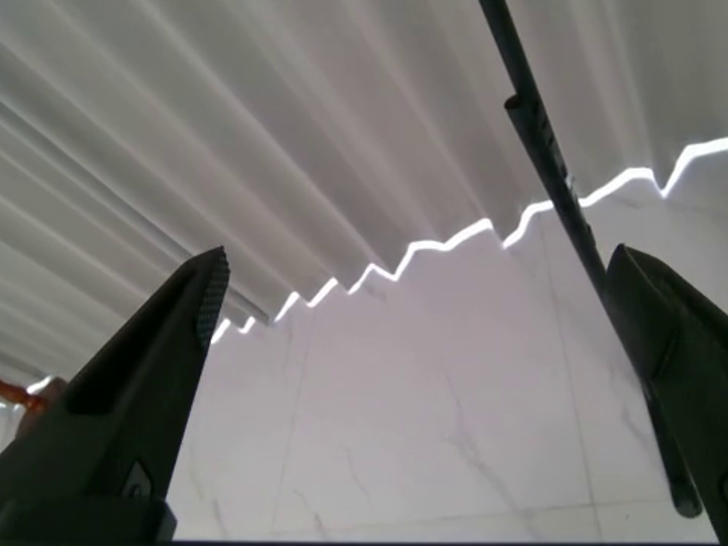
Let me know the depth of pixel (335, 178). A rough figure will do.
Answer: approximately 138 centimetres
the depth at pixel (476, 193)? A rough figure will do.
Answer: approximately 136 centimetres
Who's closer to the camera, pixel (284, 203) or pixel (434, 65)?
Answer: pixel (434, 65)
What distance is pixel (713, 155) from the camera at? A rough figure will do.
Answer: approximately 119 centimetres
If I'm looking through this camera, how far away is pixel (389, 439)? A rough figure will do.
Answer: approximately 124 centimetres
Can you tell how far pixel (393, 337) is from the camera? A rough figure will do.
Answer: approximately 142 centimetres
